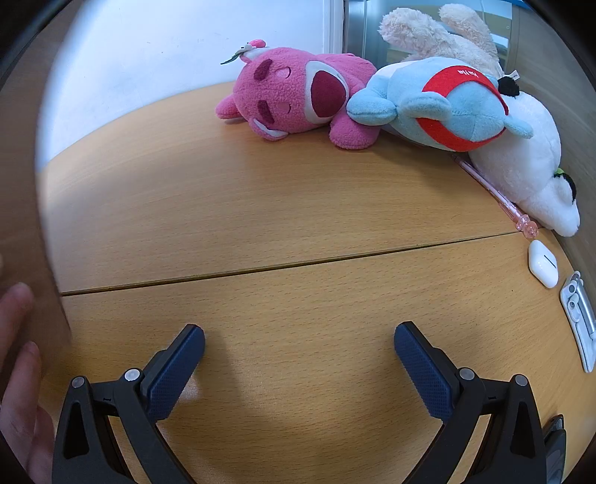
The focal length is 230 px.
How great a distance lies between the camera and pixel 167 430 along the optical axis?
0.264 ft

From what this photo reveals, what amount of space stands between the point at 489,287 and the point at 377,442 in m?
0.132

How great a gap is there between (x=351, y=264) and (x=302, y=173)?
4.09 inches

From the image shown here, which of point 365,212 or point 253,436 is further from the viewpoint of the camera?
point 365,212

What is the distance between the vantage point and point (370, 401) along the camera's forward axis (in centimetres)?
9.4

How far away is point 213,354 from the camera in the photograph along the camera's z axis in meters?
0.109

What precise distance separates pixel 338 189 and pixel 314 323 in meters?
0.117

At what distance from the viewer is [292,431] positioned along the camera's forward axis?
3.40 inches

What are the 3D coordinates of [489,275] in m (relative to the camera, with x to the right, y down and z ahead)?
(0.147, 0.013, 0.131)

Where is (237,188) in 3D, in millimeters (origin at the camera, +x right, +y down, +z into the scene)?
(-54, -62, 189)

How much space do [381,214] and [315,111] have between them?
0.135 metres

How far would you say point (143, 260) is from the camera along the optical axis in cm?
14.4

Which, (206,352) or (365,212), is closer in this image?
(206,352)

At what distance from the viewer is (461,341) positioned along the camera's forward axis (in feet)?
0.349

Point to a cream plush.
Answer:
(428,33)

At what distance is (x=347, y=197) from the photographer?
178 millimetres

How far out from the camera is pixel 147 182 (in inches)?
8.05

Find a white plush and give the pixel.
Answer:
(522, 164)

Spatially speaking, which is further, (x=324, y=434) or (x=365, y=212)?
(x=365, y=212)
